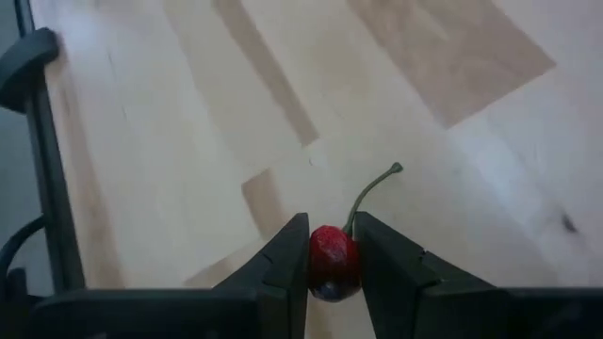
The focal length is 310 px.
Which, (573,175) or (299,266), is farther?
(573,175)

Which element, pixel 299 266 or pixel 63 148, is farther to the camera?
pixel 63 148

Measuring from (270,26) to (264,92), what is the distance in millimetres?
37

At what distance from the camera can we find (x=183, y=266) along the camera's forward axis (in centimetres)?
14.0

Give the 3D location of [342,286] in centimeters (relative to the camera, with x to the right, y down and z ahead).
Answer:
(1.2, 3.5, 9.2)

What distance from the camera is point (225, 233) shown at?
0.449 feet

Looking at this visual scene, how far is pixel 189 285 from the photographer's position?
13.6 centimetres

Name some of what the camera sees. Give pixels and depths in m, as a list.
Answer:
- small red cherry (330, 258): 0.091 m

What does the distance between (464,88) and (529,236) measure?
5.9cm

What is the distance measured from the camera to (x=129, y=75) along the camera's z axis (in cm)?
18.1

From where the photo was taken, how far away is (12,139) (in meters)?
0.201

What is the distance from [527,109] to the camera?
0.111 metres

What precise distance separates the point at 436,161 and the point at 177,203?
0.388 feet

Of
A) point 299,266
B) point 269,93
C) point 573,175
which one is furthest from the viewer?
point 269,93

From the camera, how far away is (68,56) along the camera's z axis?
205 mm

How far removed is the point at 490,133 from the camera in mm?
113

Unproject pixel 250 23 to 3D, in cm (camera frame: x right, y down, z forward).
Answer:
(-2.8, -7.9, 16.2)

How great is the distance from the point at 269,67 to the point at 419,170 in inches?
3.40
